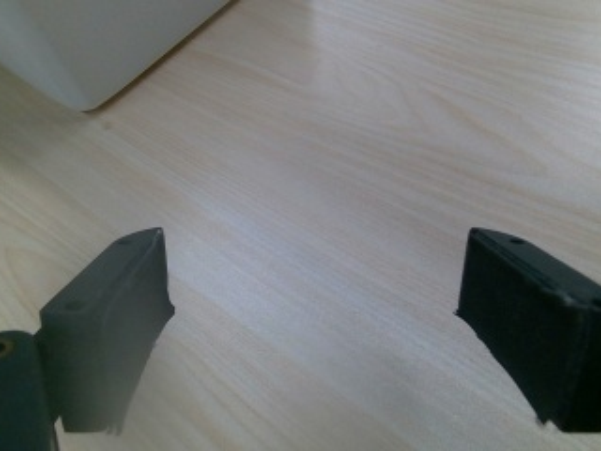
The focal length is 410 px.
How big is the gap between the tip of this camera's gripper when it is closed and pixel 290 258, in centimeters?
7.0

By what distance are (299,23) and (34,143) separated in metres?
0.174

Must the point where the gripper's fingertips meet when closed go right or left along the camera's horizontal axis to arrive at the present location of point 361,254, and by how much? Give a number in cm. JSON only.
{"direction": "right", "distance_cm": 2.4}

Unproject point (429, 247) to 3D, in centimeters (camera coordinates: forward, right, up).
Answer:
(18.0, 5.6, -0.9)

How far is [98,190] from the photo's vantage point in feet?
0.673

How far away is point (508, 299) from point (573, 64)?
0.197 metres

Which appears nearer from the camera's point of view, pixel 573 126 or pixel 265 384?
pixel 265 384

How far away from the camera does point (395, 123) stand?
0.214 meters

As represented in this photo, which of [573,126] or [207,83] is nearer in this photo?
[573,126]

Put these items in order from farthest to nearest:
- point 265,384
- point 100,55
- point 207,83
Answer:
1. point 207,83
2. point 100,55
3. point 265,384

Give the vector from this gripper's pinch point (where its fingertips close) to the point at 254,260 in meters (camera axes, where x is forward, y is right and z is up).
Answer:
(0.070, -0.024, -0.009)

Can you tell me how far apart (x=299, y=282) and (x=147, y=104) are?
0.141 m

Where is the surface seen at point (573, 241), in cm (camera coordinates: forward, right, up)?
(17.7, 11.5, -0.7)

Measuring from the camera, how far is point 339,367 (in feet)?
0.523

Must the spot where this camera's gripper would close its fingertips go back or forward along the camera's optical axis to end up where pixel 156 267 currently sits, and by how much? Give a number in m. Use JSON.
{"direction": "back", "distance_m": 0.024}

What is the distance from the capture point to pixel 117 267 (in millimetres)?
76

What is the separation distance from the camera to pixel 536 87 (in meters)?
0.219

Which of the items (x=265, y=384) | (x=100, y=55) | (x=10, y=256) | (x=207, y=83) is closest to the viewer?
(x=265, y=384)

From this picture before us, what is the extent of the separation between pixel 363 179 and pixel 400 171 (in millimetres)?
18

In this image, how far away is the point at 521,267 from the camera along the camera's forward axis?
0.086m

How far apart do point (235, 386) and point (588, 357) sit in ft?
0.397

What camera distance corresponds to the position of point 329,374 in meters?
0.158

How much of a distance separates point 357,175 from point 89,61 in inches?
5.93

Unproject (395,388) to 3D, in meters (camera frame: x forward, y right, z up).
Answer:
(0.155, 0.035, -0.061)

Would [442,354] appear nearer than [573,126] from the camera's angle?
Yes

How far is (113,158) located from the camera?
21.4cm

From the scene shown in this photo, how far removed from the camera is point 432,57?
0.234m
